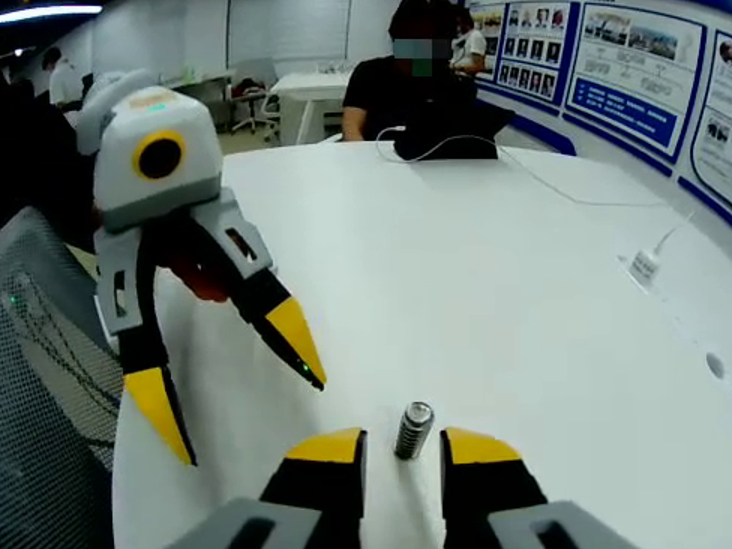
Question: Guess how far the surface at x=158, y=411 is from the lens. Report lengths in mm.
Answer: About 106 millimetres

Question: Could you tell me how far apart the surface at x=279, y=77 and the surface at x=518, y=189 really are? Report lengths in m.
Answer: About 4.201 metres

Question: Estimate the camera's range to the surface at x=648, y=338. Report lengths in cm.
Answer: About 23.1 centimetres

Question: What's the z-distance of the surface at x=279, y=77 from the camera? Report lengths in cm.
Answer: About 354.4 centimetres

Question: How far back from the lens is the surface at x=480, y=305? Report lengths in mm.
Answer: About 272 millimetres

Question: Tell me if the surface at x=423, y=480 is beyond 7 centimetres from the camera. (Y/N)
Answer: Y

